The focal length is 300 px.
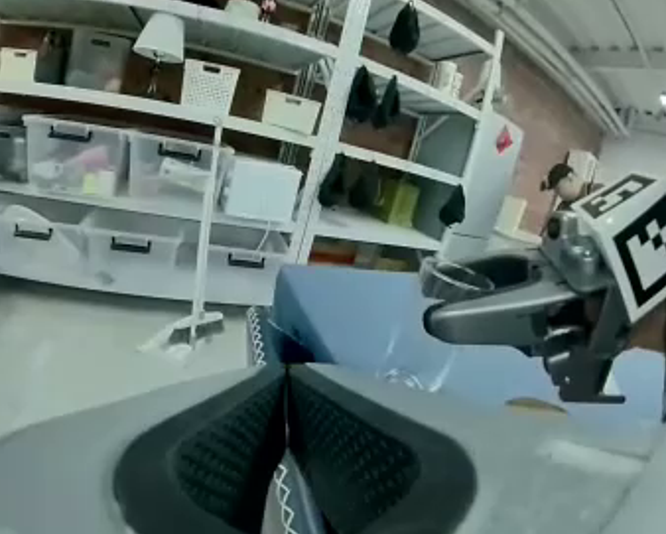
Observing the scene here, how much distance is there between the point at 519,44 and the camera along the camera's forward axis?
217.3cm

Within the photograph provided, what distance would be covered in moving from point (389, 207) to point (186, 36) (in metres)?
1.594

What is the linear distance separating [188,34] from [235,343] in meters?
1.566

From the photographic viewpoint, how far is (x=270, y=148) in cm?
176.6

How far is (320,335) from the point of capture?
1.089ft

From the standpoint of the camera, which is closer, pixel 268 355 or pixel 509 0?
pixel 268 355

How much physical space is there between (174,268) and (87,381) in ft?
1.999

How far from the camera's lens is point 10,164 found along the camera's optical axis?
0.741m

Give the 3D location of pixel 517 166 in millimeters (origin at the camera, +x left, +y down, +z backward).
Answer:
(-2041, -1024, -2945)

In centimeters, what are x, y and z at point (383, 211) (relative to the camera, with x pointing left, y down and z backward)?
(-34.8, -37.2, -201.9)

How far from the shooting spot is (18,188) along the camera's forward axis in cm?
77.6

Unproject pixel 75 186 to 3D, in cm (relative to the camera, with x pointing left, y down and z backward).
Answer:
(103.1, -29.9, -90.2)

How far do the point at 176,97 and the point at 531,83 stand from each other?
3.408m

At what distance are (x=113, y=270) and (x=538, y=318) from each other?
1.470 meters

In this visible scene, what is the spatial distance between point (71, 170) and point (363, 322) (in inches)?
48.80

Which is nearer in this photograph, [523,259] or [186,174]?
[523,259]

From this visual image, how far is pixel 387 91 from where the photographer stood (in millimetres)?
1261

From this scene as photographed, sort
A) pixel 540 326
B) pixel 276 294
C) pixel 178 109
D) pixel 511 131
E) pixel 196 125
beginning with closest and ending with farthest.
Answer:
pixel 540 326 → pixel 276 294 → pixel 178 109 → pixel 196 125 → pixel 511 131

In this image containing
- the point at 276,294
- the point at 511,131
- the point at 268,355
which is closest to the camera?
the point at 268,355

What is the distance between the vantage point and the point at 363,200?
57.42 inches

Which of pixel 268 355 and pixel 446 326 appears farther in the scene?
pixel 268 355

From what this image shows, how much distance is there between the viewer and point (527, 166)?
118.96 inches

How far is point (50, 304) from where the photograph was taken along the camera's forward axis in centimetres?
107.4
